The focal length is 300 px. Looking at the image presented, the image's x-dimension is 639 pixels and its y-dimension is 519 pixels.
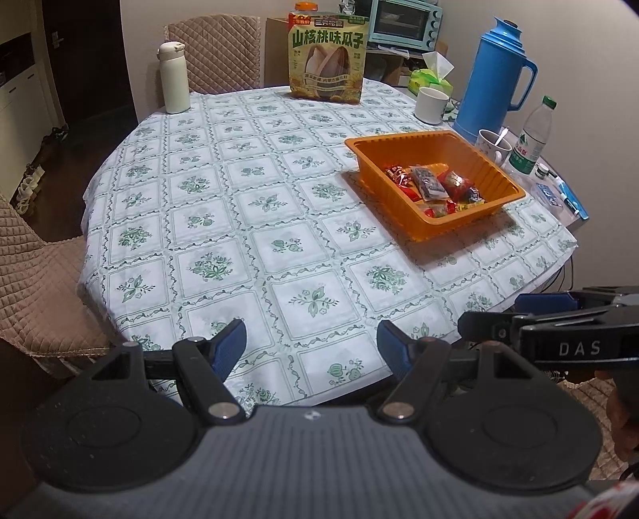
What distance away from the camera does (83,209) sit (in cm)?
138.9

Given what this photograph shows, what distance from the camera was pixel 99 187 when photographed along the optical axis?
1.410 ft

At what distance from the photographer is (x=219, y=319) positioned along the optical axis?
30.4 centimetres

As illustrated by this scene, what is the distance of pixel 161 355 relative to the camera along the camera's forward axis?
3.48 inches

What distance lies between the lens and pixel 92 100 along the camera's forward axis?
81.10 inches

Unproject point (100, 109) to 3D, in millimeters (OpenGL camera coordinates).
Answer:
(-2122, 1435, -2179)

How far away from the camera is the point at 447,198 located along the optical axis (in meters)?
0.461

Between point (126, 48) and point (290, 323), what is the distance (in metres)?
1.540

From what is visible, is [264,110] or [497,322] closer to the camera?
[497,322]

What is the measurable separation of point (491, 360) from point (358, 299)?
0.865ft

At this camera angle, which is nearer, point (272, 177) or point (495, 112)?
point (272, 177)

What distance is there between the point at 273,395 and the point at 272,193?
0.962 feet

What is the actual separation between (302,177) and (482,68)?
535 mm

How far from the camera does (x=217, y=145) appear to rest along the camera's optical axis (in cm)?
52.8

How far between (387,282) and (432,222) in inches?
3.57

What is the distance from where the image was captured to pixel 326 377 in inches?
10.74

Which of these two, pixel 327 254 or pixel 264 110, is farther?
pixel 264 110

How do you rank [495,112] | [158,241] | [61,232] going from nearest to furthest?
[158,241], [495,112], [61,232]

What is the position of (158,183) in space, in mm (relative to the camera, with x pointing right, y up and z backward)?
(-256, 116, -443)

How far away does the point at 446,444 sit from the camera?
0.045 meters

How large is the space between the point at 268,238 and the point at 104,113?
3072mm

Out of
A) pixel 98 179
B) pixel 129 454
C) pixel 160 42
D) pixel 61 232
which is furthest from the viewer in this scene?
pixel 61 232

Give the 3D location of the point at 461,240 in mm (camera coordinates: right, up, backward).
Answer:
(228, 18, -415)
